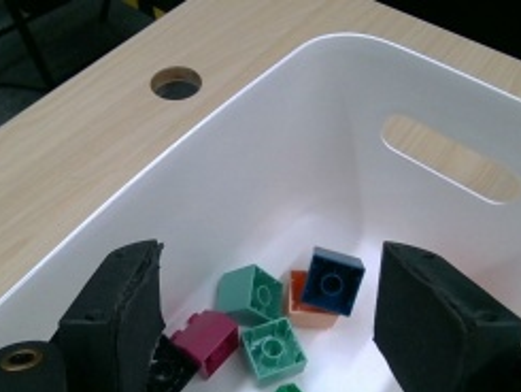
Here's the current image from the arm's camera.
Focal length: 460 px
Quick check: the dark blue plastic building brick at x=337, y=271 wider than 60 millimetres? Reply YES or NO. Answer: NO.
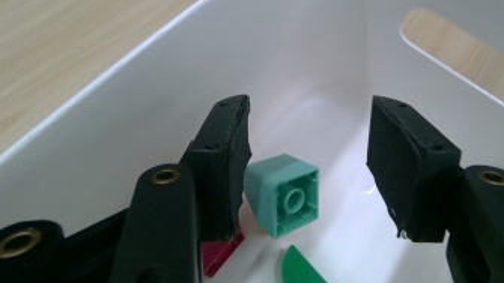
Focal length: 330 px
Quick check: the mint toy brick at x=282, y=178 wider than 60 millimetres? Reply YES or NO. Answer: NO.
